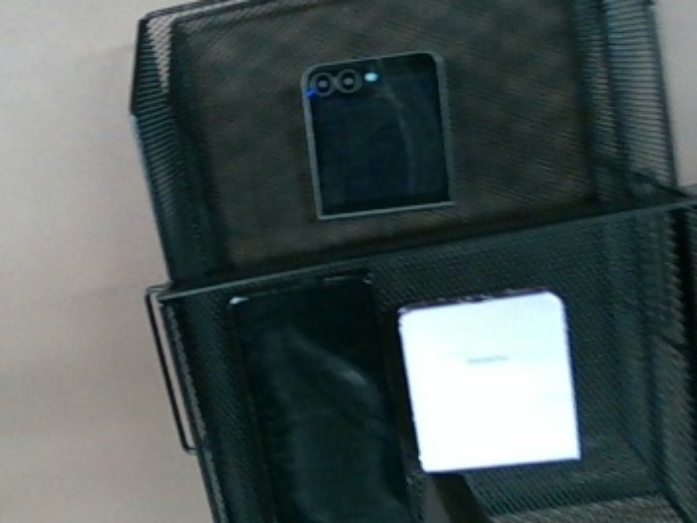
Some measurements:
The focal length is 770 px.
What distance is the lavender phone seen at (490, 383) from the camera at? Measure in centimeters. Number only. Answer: 37.4
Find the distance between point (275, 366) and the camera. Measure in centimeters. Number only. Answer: 37.6
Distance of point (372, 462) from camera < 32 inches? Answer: Yes.
